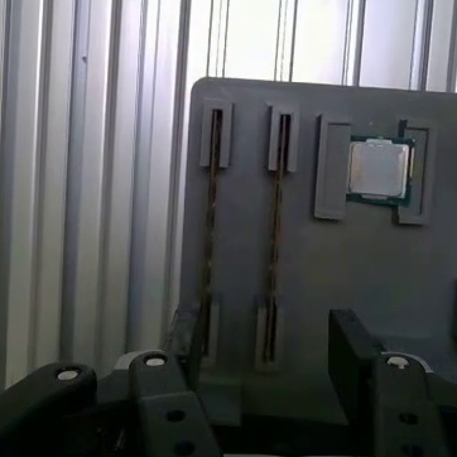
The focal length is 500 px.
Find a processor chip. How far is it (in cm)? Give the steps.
Pixel: (378, 159)
Edge pixels: (378, 203), (381, 138)
Apparent span = sqrt((381 - 378)**2 + (203 - 138)**2) = 65 px
True span ~ 3.6 cm
Distance = focal length * true span / apparent span = 500 * 3.6 / 65 = 27.7 cm
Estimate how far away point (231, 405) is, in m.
0.275
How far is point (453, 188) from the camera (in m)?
0.282
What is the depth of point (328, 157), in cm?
27.3
